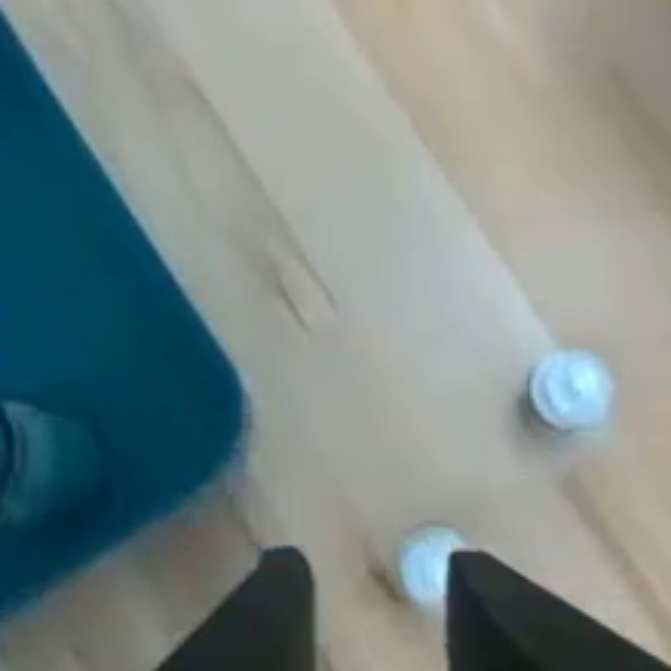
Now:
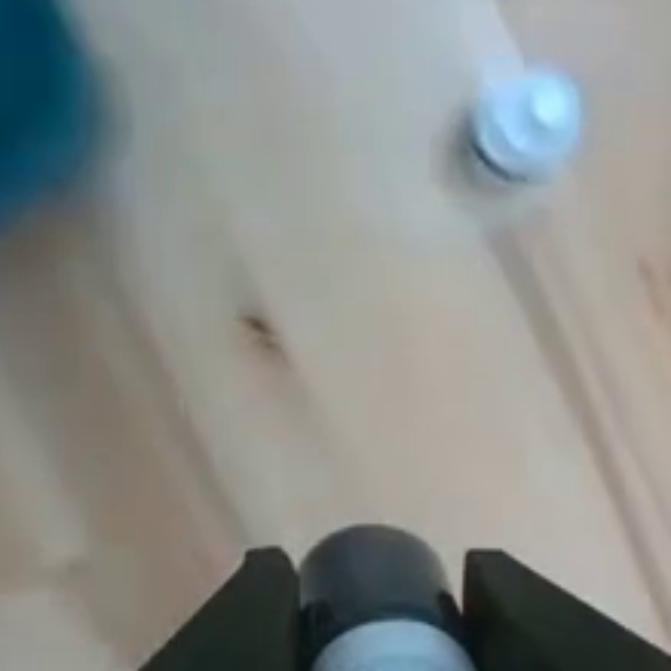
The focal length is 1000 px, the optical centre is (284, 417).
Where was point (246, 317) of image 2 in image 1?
[371, 569]
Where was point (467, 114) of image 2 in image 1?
[523, 389]
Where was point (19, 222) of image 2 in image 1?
[182, 512]
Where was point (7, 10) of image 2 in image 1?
[162, 355]
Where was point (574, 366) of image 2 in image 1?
[644, 578]
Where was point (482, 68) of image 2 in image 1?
[529, 355]
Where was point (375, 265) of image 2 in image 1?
[467, 514]
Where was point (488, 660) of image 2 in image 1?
on the gripper
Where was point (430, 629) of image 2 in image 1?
moved
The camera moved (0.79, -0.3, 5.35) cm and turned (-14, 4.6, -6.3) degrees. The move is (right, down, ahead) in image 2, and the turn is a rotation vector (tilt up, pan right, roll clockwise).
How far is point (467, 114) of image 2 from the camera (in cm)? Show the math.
In image 1: (523, 389)
Lens distortion: small
With the camera's turn undone = (523, 389) rotated by (14, -4.6, 6.3) degrees = (461, 164)
Shift in y = 164 − 114 = 50 px
Pixels from centre = 164 − 417 = -253 px
Depth = (focal length × move down − pixels from centre × move ahead) / shift = (1000 × (-0.3) − (-253) × 5.35) / 50 = (-300 − (-1353.55)) / 50 = 1053.55 / 50 = 21.1 cm
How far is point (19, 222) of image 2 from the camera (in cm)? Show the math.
In image 1: (182, 512)
Lens distortion: small
With the camera's turn undone = (182, 512) rotated by (14, -4.6, 6.3) degrees = (102, 250)
Shift in x = 102 − 19 = 83 px
Pixels from centre = 102 − 284 = -182 px
Depth = (focal length × move right − pixels from centre × move ahead) / shift = (1000 × 0.79 − (-182) × 5.35) / 83 = (790 − (-973.7)) / 83 = 1763.7 / 83 = 21.2 cm
